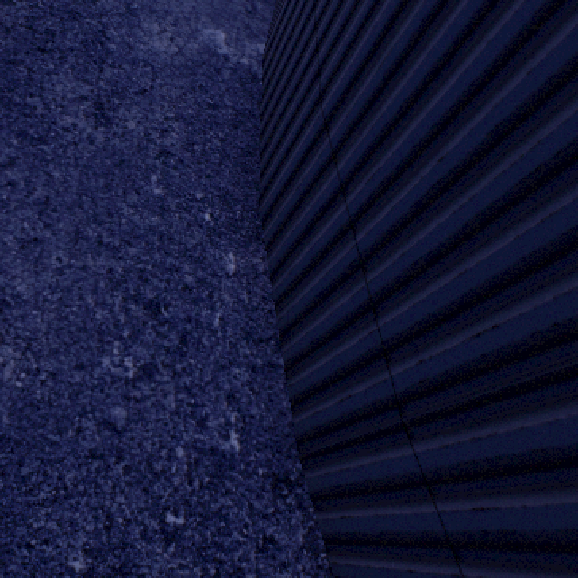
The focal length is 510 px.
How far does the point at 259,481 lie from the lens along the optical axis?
263 centimetres

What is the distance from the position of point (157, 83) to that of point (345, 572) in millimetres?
3077

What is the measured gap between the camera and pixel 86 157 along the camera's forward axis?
2.95 m

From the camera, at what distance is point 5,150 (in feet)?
9.07

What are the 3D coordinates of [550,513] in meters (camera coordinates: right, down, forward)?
(0.65, 0.55, 1.45)

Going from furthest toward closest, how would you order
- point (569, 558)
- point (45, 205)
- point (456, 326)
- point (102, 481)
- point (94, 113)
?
point (94, 113), point (45, 205), point (102, 481), point (456, 326), point (569, 558)

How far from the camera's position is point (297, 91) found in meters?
2.85

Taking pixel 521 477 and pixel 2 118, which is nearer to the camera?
pixel 521 477

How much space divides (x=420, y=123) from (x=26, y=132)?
2354mm

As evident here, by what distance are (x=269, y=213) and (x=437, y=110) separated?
1564mm

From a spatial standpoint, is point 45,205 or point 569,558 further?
point 45,205

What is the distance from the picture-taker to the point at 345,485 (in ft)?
7.78

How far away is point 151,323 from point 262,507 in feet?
3.44

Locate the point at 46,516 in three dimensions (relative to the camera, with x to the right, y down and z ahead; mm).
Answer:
(-1042, 953, 2232)

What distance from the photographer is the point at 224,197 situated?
321cm

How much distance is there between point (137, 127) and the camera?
3169mm

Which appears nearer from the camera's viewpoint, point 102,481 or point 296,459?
point 102,481

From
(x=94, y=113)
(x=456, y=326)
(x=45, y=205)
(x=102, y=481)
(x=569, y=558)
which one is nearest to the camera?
(x=569, y=558)

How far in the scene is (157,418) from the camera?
255cm

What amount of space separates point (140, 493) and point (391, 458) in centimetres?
116

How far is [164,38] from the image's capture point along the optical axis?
3.57m

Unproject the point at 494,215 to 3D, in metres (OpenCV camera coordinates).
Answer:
(0.58, -0.22, 1.49)

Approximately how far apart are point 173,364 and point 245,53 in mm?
2557
